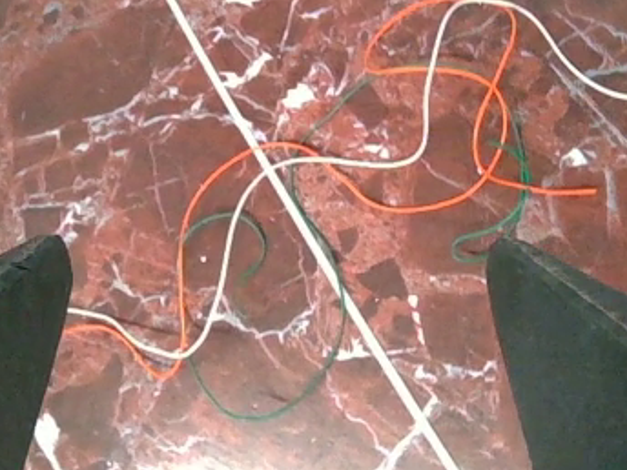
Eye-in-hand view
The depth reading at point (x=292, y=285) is 446 mm.
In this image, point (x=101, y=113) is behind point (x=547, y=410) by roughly 395 mm.
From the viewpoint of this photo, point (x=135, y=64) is 506 mm away.
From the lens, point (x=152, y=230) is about 487 mm away.
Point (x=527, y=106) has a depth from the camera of 404 mm.
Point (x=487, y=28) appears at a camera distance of 416 mm.
